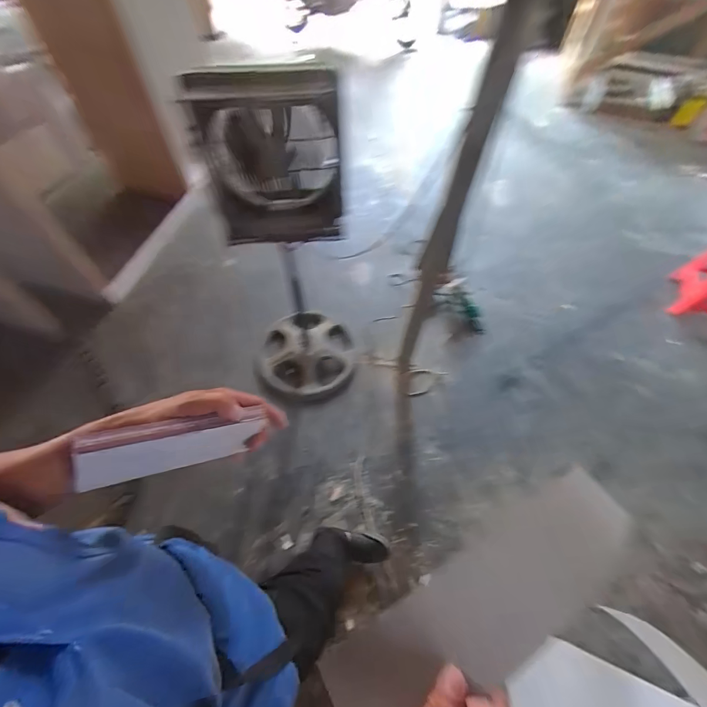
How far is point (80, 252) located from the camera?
1570mm

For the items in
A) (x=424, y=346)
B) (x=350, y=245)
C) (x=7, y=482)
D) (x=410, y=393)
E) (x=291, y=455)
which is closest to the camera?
(x=7, y=482)

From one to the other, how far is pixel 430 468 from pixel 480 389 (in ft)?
1.428

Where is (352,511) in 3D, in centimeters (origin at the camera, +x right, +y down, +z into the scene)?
(-0.3, 59.6, 127.5)

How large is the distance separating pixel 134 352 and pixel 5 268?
0.647 m

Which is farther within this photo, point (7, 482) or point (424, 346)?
point (424, 346)

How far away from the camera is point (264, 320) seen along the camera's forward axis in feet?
6.587

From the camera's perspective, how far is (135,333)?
6.285 feet

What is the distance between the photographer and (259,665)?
42.9 cm

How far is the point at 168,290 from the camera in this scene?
1.812 metres

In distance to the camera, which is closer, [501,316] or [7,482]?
[7,482]

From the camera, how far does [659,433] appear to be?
1.468m

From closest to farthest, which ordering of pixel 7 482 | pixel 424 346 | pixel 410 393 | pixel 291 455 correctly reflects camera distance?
1. pixel 7 482
2. pixel 291 455
3. pixel 410 393
4. pixel 424 346

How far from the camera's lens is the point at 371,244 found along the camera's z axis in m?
1.965

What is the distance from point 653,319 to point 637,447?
0.743m

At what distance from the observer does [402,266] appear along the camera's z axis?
2030 mm

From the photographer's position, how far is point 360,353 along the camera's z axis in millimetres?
1584

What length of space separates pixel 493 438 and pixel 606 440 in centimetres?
55.9

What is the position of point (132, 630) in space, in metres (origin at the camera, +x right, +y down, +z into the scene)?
(-0.163, 0.204, 0.249)

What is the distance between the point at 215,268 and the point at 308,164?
37.96 inches

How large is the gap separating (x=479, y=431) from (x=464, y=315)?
0.605 metres

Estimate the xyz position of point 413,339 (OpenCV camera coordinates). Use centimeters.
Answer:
(26.0, -6.0, 147.8)

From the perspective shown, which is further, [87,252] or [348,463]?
[87,252]
